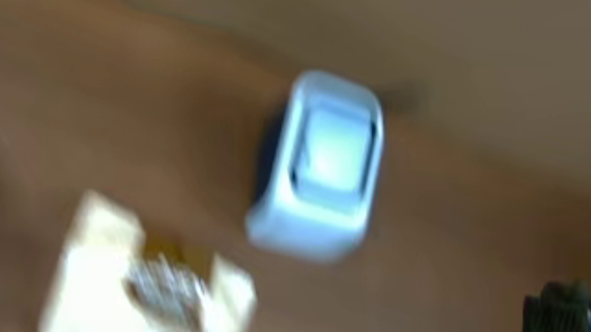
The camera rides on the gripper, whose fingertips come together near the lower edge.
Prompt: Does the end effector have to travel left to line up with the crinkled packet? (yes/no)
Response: yes

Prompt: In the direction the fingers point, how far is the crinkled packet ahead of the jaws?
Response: 9 inches

